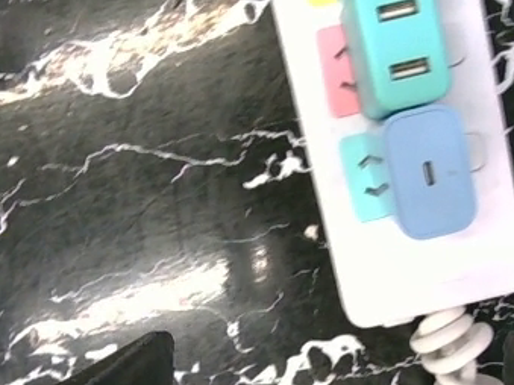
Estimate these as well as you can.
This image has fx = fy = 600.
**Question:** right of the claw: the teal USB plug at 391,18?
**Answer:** yep

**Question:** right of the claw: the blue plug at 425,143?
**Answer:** yep

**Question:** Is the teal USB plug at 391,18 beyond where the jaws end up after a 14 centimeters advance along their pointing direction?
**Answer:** nope

